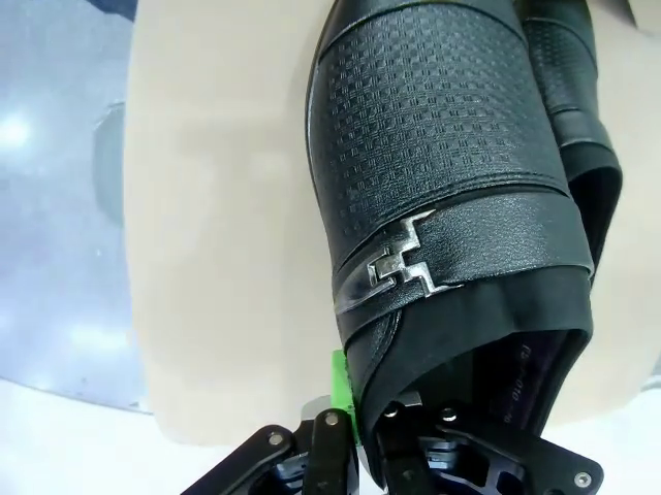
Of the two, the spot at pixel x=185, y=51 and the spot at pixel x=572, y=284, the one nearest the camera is the spot at pixel x=572, y=284.
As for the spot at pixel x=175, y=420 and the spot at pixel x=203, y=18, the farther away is the spot at pixel x=175, y=420.
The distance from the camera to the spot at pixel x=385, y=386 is 9.5 cm.
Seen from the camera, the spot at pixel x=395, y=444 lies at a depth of 8.9 cm.
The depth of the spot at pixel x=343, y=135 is 11.5 cm.
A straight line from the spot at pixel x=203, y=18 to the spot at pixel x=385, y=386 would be 23.7 cm long.
